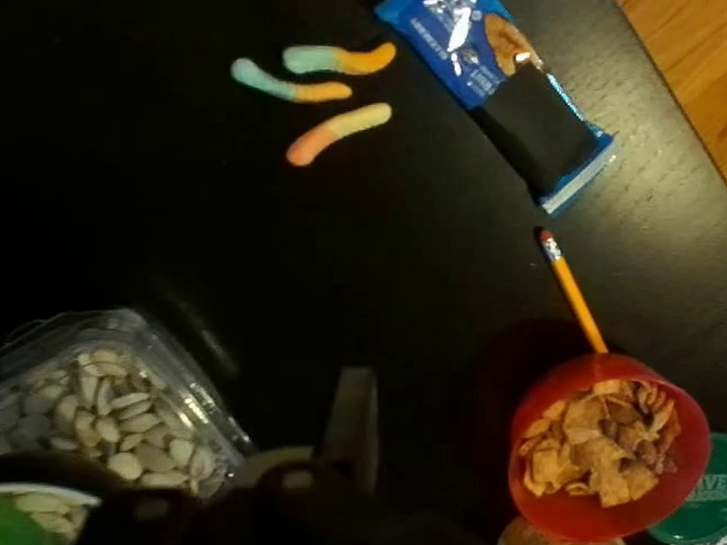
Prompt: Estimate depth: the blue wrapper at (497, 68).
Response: 39.8 cm

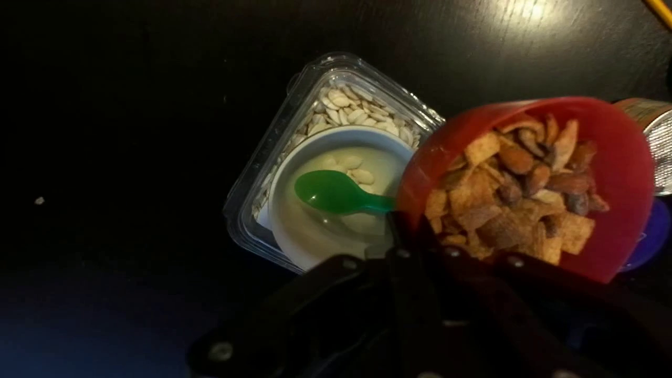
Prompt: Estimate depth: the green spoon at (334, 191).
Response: 29.6 cm

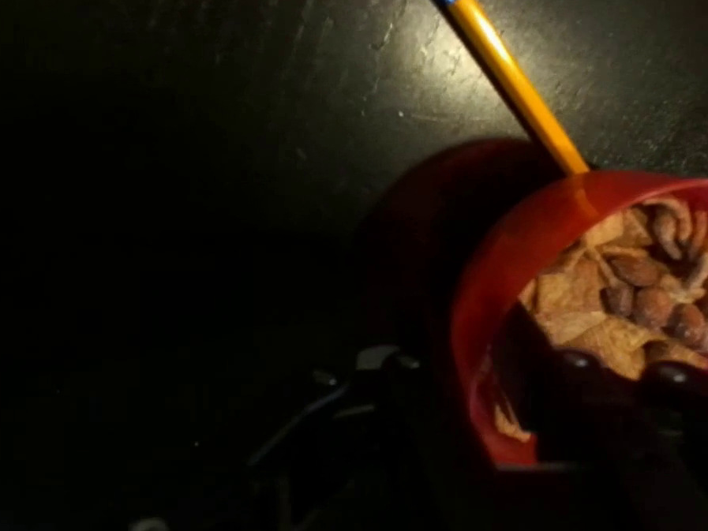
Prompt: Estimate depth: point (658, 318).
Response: 18.4 cm

